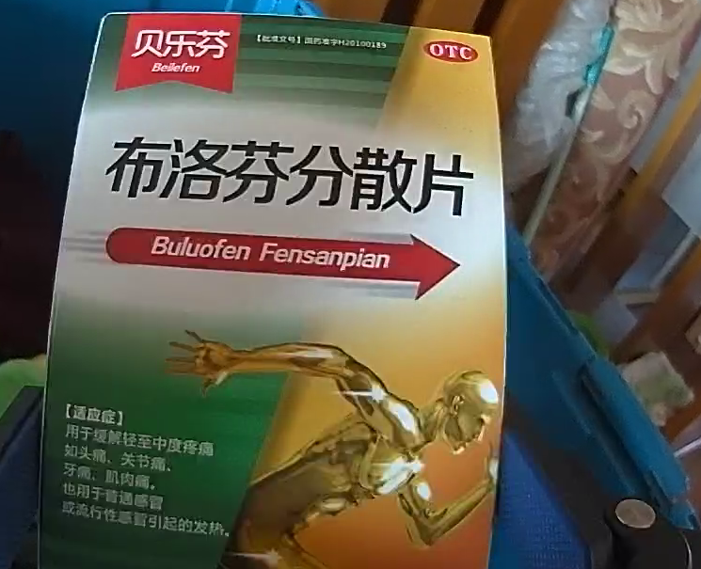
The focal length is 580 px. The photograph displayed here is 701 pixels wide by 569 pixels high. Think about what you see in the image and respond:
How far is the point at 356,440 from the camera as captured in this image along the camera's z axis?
99 millimetres

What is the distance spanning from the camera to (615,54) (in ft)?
2.539

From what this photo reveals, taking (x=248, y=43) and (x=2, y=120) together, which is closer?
(x=248, y=43)

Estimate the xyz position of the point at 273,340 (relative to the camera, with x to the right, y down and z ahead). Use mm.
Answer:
(-13, 10, 100)

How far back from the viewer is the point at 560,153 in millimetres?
862

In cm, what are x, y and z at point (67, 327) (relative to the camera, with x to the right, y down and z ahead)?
(-5.2, 0.9, 9.8)

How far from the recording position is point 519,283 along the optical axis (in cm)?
22.8

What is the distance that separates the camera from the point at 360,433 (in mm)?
100

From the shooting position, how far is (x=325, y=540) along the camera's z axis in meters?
0.096

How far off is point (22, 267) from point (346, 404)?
338 millimetres

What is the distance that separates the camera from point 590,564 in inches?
2.80

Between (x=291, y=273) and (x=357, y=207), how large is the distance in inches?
0.66

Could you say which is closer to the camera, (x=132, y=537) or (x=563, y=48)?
(x=132, y=537)

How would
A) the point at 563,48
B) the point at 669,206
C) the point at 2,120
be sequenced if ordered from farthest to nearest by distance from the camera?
the point at 669,206 > the point at 563,48 > the point at 2,120

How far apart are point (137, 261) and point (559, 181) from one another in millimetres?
895

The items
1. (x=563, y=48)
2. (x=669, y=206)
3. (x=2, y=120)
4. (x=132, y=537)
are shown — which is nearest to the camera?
(x=132, y=537)

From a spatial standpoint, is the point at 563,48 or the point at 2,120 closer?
the point at 2,120

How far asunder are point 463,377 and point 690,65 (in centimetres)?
96.0

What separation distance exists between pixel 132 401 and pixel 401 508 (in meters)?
0.051

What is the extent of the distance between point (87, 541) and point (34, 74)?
467 millimetres

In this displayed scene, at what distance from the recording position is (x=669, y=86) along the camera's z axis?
791mm

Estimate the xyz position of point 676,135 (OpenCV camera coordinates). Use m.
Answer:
(0.555, -0.230, 0.843)

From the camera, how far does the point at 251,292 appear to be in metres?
0.101
